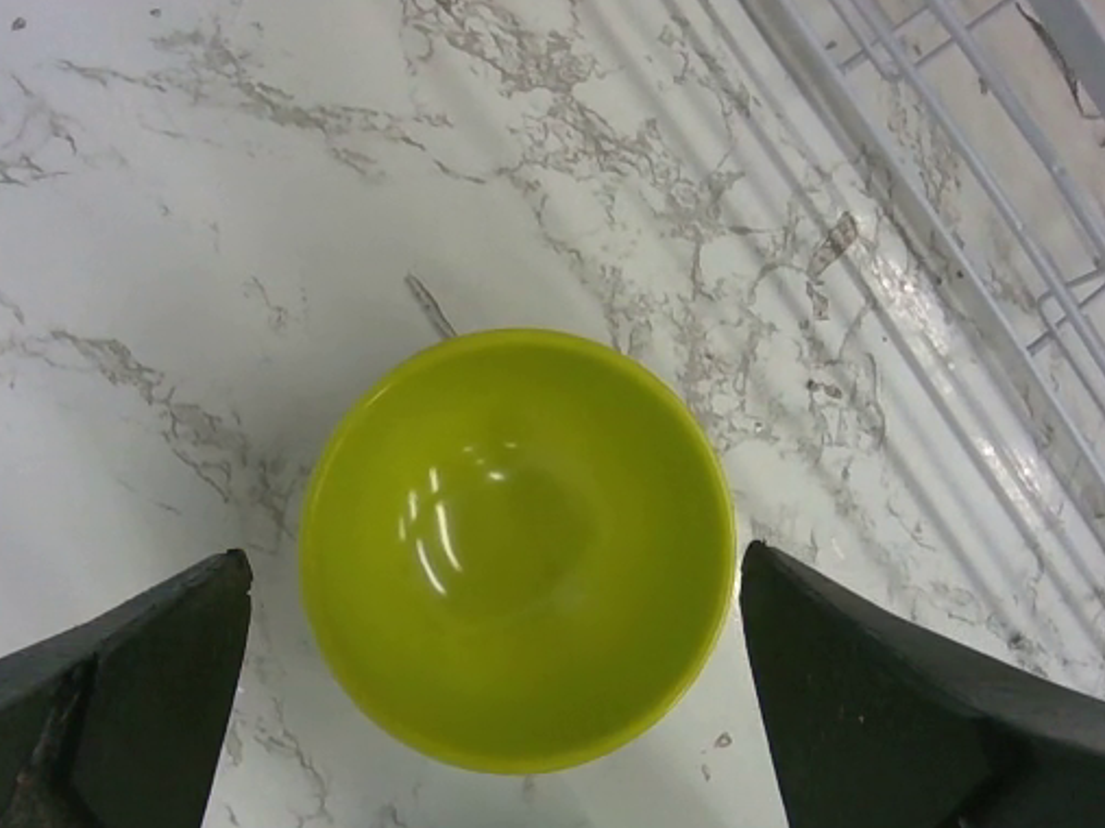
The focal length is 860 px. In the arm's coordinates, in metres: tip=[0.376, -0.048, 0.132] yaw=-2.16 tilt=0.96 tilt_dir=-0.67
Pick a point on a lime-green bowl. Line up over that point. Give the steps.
Lime-green bowl: at (521, 548)
Going straight down, the gripper lands at: (457, 551)
Error right in the image ≈ 0.020 m
Error up in the image ≈ 0.001 m
Image right, in the arm's axes = (cos(yaw), sin(yaw)) = (cos(-2.16), sin(-2.16)) = (-0.556, -0.831)
Image up, in the arm's axes = (-sin(yaw), cos(yaw)) = (0.831, -0.556)
Move = error right × image right + error up × image up = 0.020 × (-0.556, -0.831) + 0.001 × (0.831, -0.556) = (-0.010, -0.017) m
Target = tip + move = (0.376, -0.048) + (-0.010, -0.017) = (0.366, -0.065) m
Distance to move = √((-0.010)² + (-0.017)²) = 0.01972 m
Lined up before moving (within 0.02 m)? 0.01972 < 0.02, so yes
